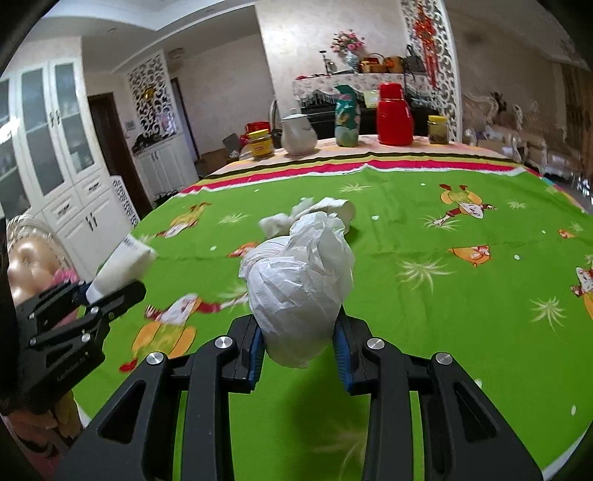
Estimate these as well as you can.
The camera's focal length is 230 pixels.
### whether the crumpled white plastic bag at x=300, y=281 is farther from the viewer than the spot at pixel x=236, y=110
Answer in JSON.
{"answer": false}

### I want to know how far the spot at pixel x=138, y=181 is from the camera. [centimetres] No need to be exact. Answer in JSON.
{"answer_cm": 276}

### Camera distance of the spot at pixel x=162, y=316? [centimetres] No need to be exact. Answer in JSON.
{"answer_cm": 25}

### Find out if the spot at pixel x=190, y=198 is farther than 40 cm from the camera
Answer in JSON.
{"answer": true}

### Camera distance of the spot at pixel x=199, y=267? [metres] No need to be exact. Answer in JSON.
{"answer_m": 0.33}

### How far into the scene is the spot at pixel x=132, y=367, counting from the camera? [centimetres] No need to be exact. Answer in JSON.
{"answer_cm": 19}

